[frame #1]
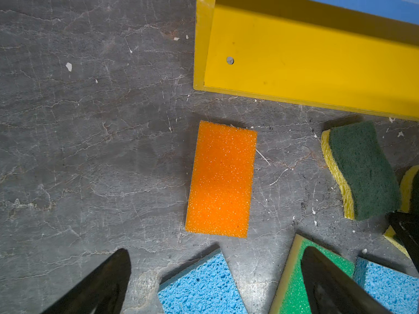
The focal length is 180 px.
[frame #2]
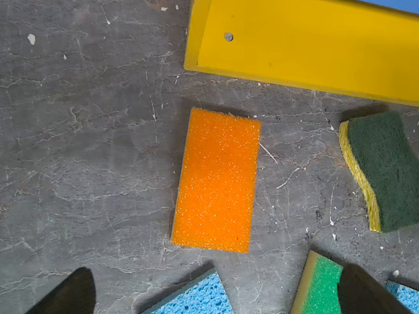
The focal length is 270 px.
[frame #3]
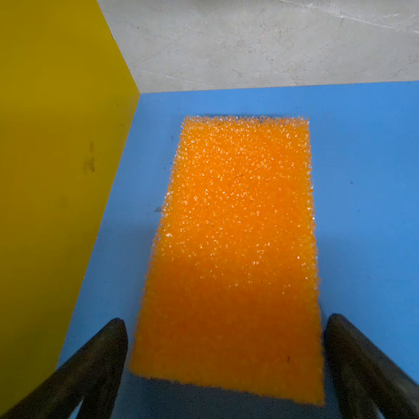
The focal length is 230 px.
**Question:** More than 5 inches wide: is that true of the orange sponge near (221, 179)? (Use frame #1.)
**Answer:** Nope.

